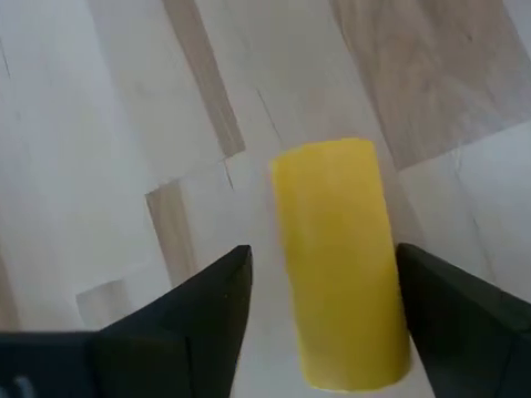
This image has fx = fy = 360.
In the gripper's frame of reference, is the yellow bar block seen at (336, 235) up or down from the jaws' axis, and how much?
up: 0.7 inches
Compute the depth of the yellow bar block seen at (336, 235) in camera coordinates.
3.4 inches
